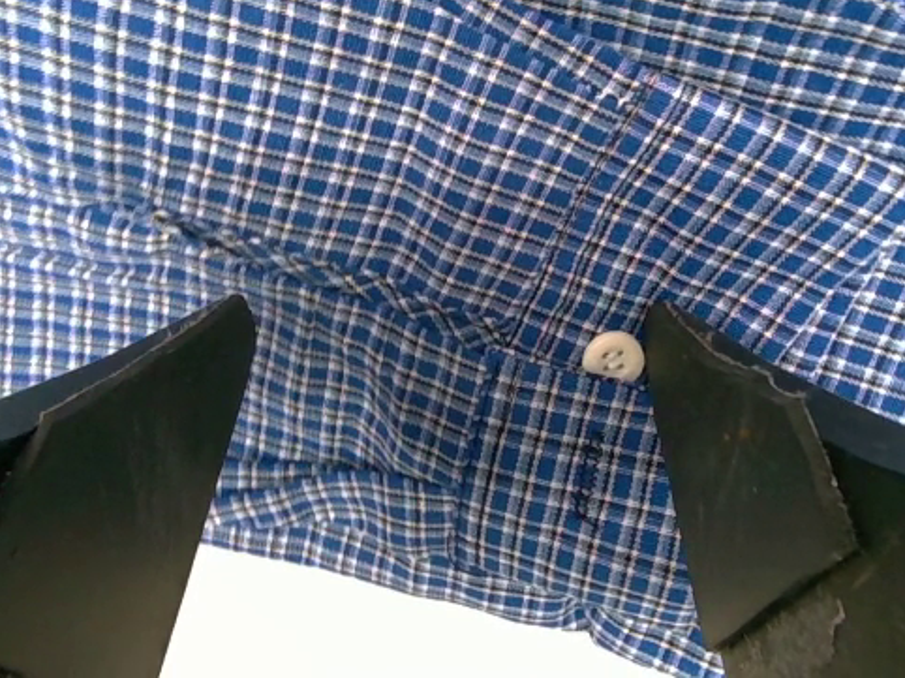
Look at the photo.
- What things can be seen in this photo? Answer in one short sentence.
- A blue and white checked cloth garment with a button, a white surface and two black gripper fingers are in view.
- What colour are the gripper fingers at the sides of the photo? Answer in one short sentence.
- The gripper fingers are black.
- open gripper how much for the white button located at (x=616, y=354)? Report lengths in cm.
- 1.2 centimeters
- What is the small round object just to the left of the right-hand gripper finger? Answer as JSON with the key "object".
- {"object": "button"}
